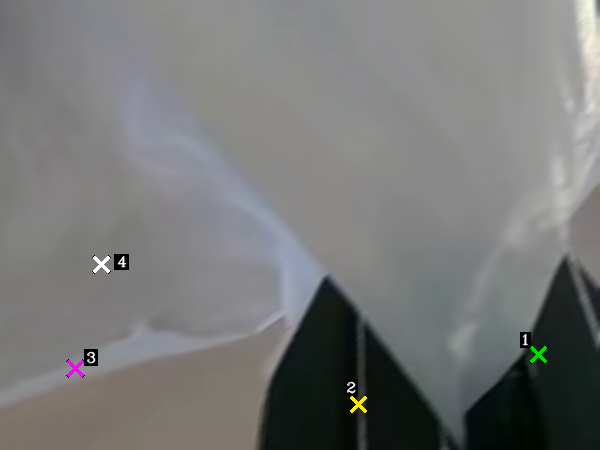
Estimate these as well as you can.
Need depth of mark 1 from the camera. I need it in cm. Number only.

6.5

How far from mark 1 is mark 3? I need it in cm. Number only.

15.1

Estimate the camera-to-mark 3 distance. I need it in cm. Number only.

19.6

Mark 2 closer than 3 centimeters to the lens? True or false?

false

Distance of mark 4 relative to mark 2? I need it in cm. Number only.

15.8

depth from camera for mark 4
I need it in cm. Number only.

21.2

